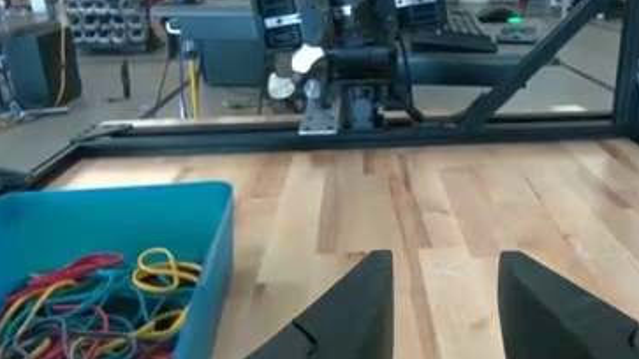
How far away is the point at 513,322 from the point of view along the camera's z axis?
0.298ft

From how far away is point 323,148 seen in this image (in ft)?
2.528

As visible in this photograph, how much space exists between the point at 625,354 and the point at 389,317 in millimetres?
39

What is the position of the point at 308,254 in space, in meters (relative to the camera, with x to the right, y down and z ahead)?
(-0.008, 0.070, 0.540)

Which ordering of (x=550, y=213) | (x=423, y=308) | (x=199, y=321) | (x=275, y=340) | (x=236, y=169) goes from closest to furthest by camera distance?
(x=275, y=340), (x=199, y=321), (x=423, y=308), (x=550, y=213), (x=236, y=169)

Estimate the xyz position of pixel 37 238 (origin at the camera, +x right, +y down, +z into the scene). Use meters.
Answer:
(-0.239, 0.051, 0.524)

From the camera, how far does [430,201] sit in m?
0.613

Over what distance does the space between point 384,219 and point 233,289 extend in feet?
0.569

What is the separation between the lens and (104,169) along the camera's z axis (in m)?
0.771

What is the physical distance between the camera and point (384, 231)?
56.7 centimetres

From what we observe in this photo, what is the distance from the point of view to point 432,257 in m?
0.516

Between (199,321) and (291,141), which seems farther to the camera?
(291,141)

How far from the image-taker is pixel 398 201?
61.9 cm

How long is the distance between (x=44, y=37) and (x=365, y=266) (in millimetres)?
4048

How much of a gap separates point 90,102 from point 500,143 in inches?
130.79

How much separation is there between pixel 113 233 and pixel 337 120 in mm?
341

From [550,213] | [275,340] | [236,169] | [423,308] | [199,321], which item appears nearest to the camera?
[275,340]

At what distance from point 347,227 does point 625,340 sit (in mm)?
514

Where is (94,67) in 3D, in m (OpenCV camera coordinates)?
(-1.606, -0.810, 4.355)

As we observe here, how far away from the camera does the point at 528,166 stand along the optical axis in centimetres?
67.6

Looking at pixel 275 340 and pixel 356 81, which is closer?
pixel 275 340

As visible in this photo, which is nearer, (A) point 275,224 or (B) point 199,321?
(B) point 199,321

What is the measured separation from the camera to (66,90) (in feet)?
12.378
